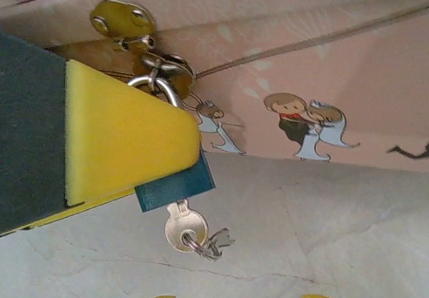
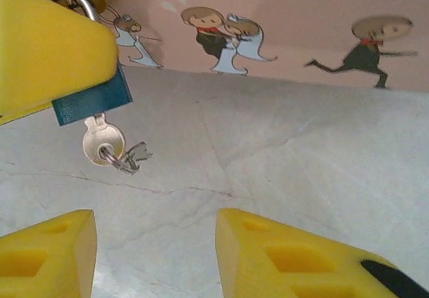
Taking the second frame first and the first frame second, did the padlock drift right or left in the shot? right
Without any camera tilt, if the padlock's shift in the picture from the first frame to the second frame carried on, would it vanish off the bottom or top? top
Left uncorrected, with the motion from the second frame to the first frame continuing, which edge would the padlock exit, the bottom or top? bottom
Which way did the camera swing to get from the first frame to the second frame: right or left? right
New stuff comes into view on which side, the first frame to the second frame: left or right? right
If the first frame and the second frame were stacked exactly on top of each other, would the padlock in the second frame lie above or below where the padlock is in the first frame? above
